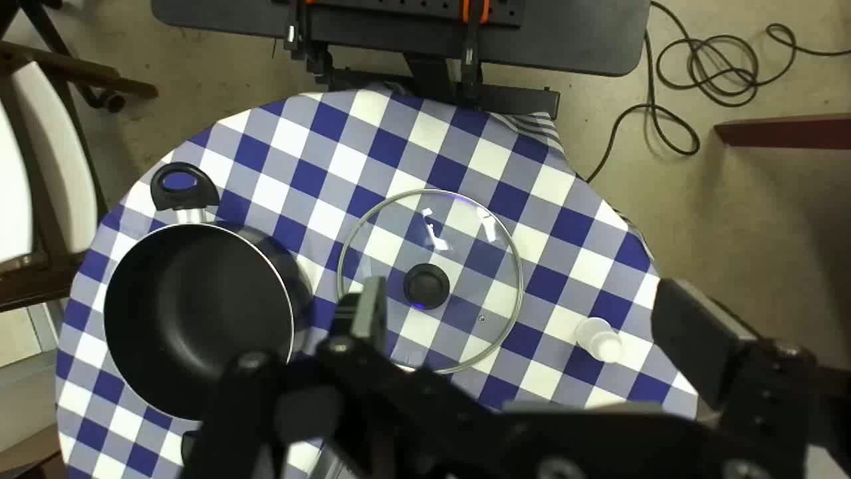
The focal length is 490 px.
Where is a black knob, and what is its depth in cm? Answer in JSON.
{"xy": [425, 285], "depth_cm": 57.8}
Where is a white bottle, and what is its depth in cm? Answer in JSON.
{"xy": [599, 339], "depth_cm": 54.4}
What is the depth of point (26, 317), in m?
1.565
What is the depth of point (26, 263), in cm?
98.1
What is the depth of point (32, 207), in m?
0.959
